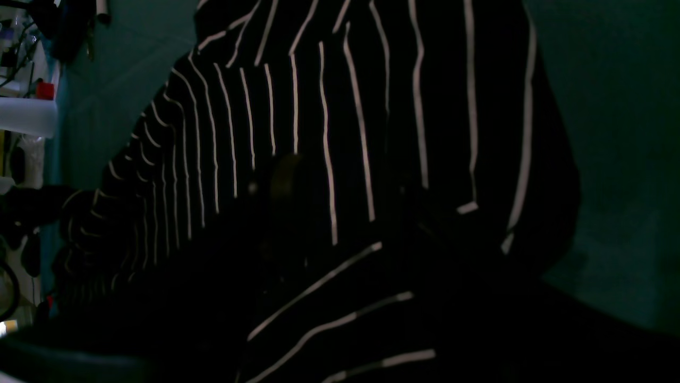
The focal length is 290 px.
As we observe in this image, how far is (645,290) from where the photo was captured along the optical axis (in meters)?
0.12

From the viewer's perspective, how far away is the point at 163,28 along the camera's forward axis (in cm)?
34.9

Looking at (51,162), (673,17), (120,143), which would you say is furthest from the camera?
(51,162)

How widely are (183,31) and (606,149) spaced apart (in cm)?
39.3

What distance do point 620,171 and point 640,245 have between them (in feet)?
0.11

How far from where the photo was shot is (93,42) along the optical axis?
0.47 meters

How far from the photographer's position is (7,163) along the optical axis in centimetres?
78.2

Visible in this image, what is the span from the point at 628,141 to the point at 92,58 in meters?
0.65

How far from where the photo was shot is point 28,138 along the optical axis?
669 millimetres

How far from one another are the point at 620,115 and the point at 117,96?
1.755 feet

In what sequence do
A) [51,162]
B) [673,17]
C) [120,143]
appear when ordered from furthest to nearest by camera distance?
[51,162] → [120,143] → [673,17]

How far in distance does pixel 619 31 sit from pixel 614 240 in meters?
0.09

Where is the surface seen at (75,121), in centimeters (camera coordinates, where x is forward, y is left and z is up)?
(50.3, 46.3, 12.3)

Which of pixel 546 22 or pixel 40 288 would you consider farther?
pixel 40 288

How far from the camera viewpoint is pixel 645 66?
0.399 ft

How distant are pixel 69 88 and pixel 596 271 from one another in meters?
0.75

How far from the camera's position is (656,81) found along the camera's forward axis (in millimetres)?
120

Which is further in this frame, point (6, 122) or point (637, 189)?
point (6, 122)

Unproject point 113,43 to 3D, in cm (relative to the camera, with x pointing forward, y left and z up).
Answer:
(42.4, 33.4, 21.8)

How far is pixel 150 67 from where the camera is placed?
365 millimetres

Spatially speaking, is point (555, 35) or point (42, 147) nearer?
point (555, 35)

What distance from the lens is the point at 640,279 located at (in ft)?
0.41

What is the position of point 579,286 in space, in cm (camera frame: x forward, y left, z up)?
(13.5, -11.2, -4.4)
